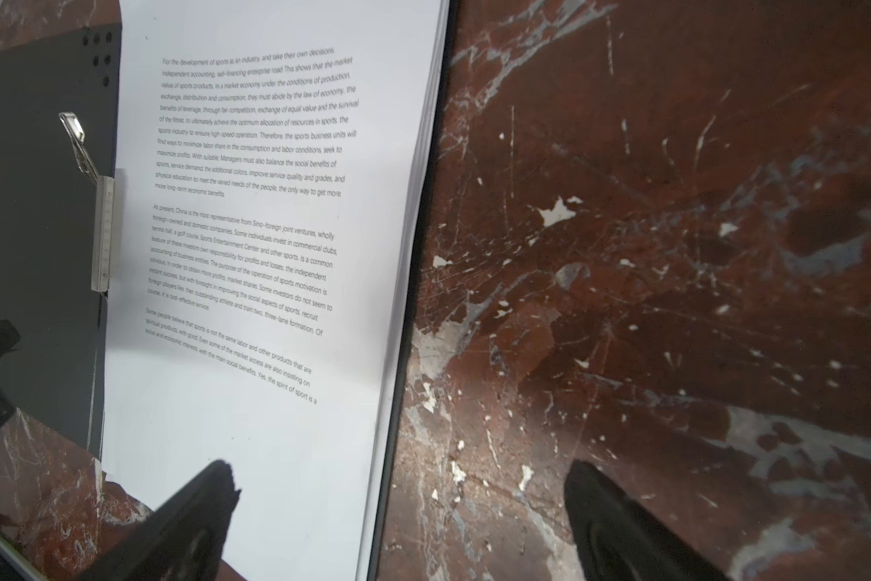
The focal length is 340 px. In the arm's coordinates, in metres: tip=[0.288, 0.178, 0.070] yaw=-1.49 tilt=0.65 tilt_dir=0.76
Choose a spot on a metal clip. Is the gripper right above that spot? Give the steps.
Metal clip: pixel (104, 182)
Spot straight below the gripper: (451, 408)
Gap right in the image ≈ -0.222 m
Gap up in the image ≈ 0.115 m
Image right, in the arm's axes = (cos(yaw), sin(yaw)) = (cos(-1.49), sin(-1.49)) = (0.081, -0.997)
Image up, in the arm's axes = (-sin(yaw), cos(yaw)) = (0.997, 0.081)
Move = gap right * image right + gap up * image up = -0.222 * (0.081, -0.997) + 0.115 * (0.997, 0.081) = (0.097, 0.231) m
Target = tip + move = (0.288, 0.178) + (0.097, 0.231) = (0.385, 0.409) m
Length of the move = sqrt(0.097^2 + 0.231^2) = 0.251 m
Lined up (within 0.02 m)? 0.251 >= 0.02, so no
